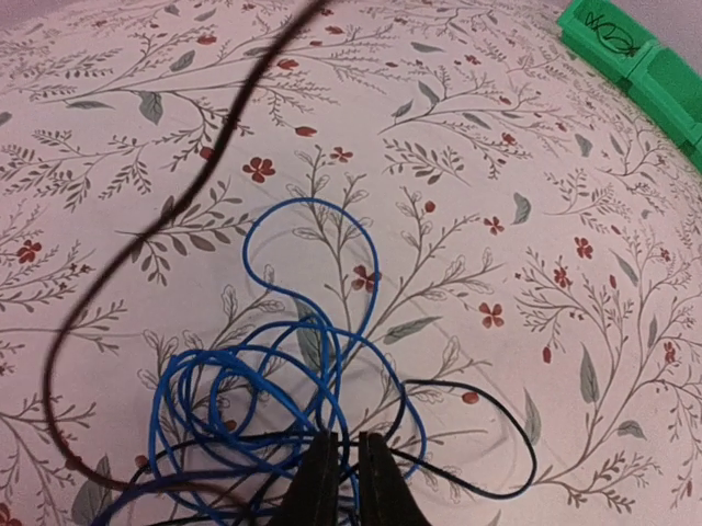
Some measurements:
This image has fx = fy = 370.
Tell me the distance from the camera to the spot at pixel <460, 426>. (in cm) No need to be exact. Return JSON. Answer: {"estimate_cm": 14}
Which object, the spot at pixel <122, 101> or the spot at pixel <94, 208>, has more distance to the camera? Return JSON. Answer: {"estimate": "spot at pixel <122, 101>"}
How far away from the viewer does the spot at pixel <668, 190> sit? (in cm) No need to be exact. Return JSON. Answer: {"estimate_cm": 27}
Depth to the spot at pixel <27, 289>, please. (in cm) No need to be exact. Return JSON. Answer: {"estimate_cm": 13}
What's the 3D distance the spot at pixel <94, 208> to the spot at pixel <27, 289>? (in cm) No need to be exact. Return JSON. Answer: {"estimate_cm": 5}
